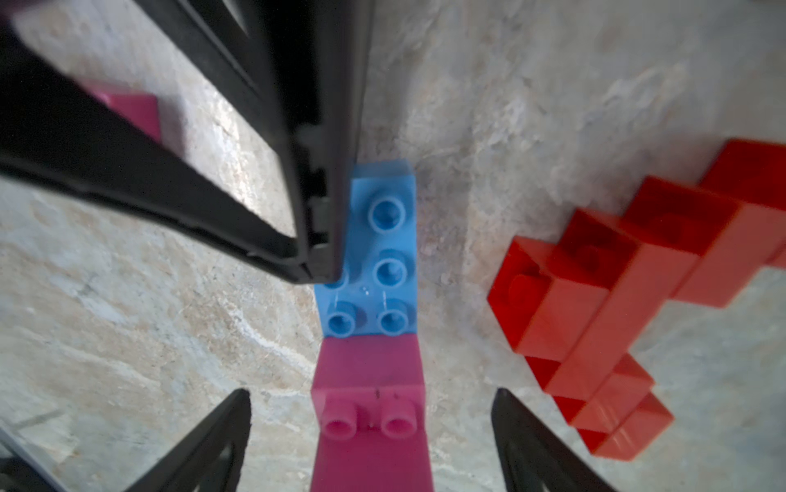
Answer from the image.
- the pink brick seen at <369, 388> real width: 0.032 meters
